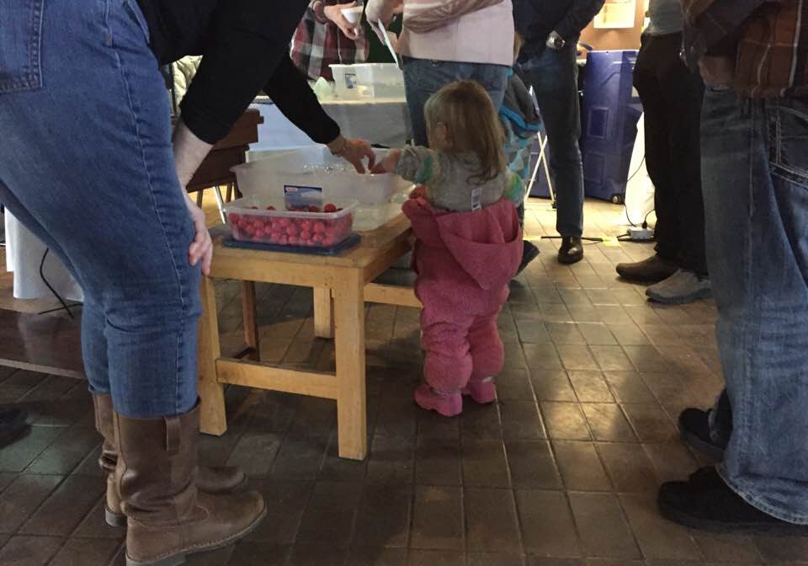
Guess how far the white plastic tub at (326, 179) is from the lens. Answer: 2.27 meters
